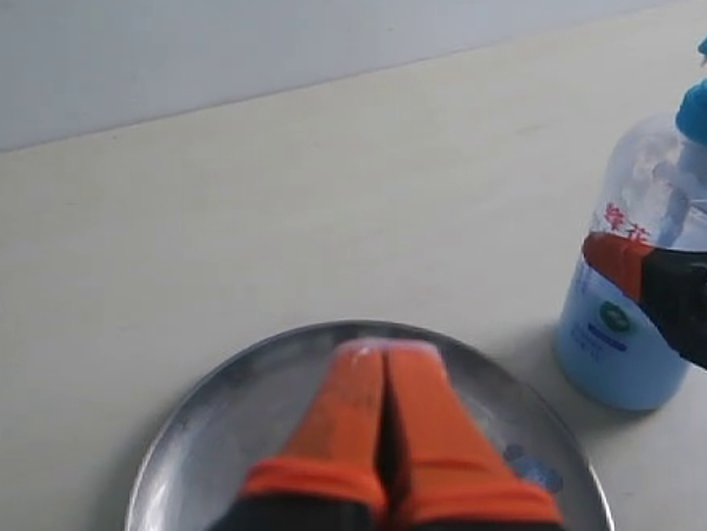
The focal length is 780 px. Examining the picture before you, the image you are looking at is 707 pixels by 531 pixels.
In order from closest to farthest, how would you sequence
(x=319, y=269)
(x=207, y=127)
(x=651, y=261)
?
(x=651, y=261) < (x=319, y=269) < (x=207, y=127)

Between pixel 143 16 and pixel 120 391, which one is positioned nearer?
pixel 120 391

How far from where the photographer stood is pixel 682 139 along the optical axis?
15.70 inches

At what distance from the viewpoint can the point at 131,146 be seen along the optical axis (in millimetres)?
660

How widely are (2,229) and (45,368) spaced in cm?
13.6

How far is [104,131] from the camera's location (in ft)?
2.199

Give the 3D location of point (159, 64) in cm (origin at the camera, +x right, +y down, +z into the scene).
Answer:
(-16.2, -16.7, 65.3)

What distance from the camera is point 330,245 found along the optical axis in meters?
0.595

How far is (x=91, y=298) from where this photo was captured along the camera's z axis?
21.42 inches

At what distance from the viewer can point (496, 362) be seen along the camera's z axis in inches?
20.02

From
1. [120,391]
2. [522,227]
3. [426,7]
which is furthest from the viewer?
[426,7]

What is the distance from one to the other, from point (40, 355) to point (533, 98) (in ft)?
1.628

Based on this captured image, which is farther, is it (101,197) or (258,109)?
(258,109)

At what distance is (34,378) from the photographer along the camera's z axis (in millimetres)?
499

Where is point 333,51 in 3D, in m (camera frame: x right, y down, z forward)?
(-0.019, -0.201, 0.728)

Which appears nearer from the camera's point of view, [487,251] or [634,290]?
[634,290]

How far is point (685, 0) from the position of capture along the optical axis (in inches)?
36.61

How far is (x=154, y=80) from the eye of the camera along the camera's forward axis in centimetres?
66.0

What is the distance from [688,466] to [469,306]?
17.0cm

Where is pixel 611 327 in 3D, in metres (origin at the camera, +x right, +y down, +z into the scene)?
(0.154, 0.036, 0.470)

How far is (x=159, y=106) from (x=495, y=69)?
0.337m

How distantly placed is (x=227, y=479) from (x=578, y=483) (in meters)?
0.199

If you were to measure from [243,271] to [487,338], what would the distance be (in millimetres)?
178
